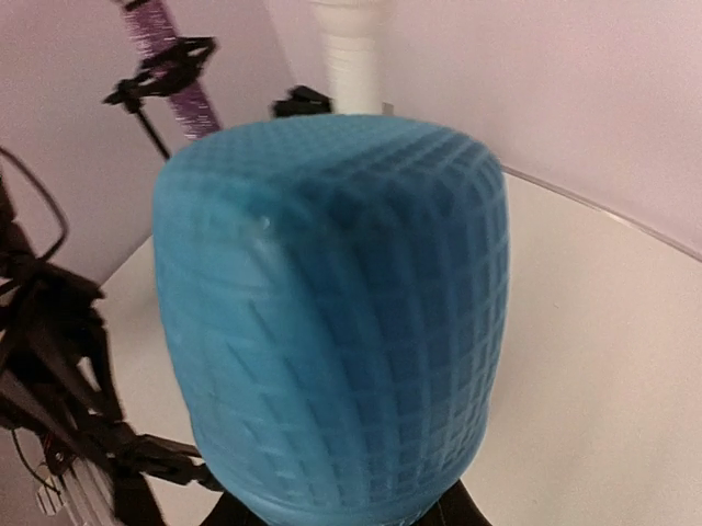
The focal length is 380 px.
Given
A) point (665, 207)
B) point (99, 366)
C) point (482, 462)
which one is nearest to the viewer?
point (99, 366)

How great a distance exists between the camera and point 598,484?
0.894 feet

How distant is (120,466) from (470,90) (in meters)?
0.608

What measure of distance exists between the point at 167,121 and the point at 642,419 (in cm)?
83.5

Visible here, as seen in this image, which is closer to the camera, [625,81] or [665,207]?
[625,81]

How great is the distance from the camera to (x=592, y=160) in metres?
0.447

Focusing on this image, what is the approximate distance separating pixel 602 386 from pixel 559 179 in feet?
1.075

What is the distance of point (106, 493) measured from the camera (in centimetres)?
36.8

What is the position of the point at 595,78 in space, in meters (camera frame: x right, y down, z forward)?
(0.313, -0.231, 0.358)

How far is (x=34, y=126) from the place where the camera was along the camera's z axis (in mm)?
425

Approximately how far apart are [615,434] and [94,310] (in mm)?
487

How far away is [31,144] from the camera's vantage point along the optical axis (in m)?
0.432

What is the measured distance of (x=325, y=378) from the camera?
50 mm

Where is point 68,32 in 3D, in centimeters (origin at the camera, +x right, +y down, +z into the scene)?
(-42.4, -35.7, 39.7)

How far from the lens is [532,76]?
42.4 centimetres

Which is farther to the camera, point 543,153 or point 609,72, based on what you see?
point 543,153

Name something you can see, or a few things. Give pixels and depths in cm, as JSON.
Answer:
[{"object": "light blue microphone", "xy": [330, 329], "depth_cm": 4.8}]

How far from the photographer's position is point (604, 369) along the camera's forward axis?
34.0 centimetres
